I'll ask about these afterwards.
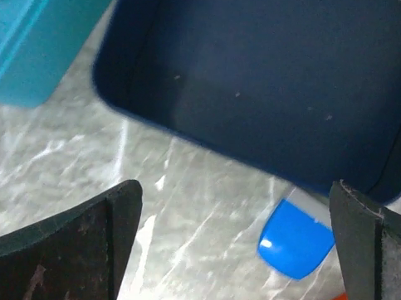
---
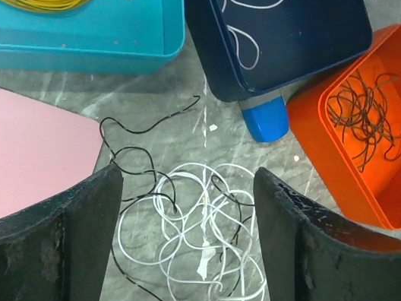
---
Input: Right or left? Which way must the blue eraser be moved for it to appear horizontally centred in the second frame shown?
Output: Left
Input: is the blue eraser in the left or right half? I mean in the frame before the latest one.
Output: Right
